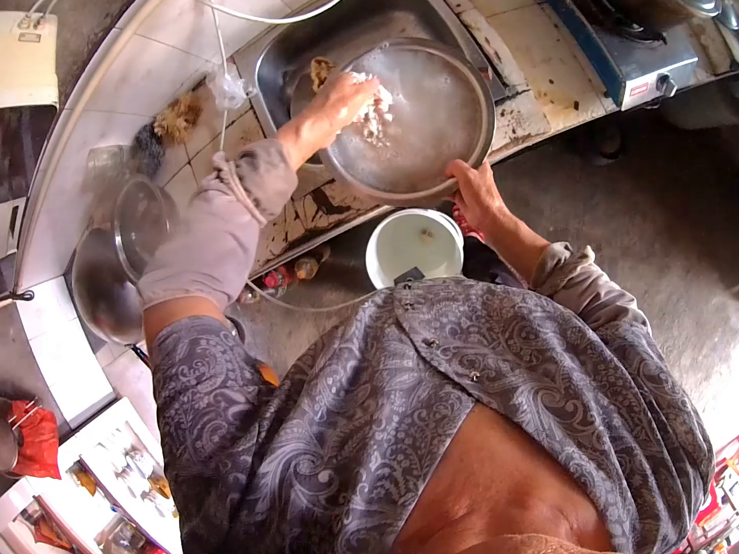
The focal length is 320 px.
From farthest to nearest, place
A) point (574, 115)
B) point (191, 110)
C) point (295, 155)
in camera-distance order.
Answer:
point (191, 110), point (574, 115), point (295, 155)

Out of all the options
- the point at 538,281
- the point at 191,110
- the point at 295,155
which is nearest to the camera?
the point at 295,155

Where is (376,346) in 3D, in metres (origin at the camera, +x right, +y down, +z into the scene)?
(0.006, 0.058, 0.260)

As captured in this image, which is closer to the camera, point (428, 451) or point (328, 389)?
point (428, 451)

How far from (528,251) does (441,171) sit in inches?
6.66

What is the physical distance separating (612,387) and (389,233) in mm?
1336

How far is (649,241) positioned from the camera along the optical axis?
3.365 feet

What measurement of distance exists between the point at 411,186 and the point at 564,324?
0.29 metres

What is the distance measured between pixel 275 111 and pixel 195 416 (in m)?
0.60

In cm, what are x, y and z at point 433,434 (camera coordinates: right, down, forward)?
(3.9, 9.9, 17.8)

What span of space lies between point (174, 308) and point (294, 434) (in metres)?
0.16

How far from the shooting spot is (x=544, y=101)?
50.4 cm

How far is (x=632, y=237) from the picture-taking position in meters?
1.06

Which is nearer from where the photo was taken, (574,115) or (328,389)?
(328,389)

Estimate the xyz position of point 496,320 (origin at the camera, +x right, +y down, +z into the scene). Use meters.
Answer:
(0.115, 0.040, 0.272)

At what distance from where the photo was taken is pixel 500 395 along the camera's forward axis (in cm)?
19.5

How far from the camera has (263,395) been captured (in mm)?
222

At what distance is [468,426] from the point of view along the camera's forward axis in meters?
0.18

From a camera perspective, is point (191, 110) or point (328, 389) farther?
point (191, 110)

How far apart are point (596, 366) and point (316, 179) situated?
0.50 m

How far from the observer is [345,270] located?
141.9 centimetres

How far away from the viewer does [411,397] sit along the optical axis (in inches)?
8.35

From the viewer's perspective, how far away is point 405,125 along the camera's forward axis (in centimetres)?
42.1
